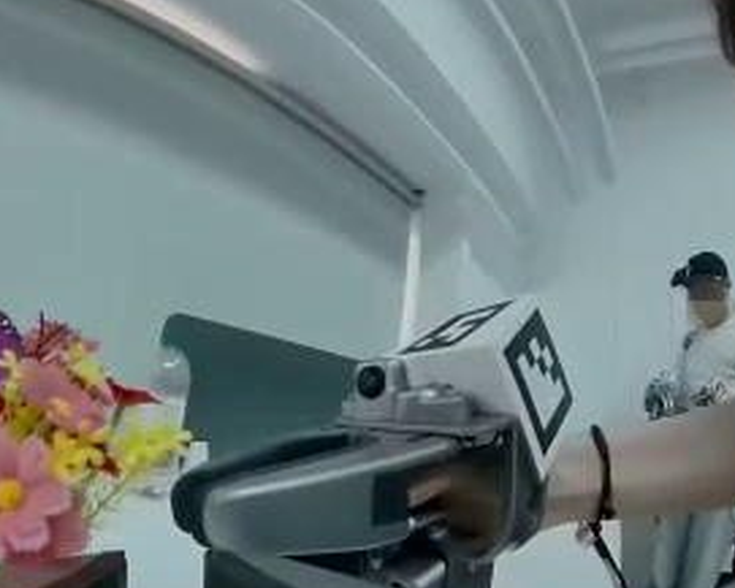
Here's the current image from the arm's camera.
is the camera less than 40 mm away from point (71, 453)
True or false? false
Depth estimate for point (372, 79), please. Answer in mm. 1438 mm
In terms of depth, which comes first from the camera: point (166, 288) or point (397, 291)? point (166, 288)
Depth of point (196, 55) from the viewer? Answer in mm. 1021 mm
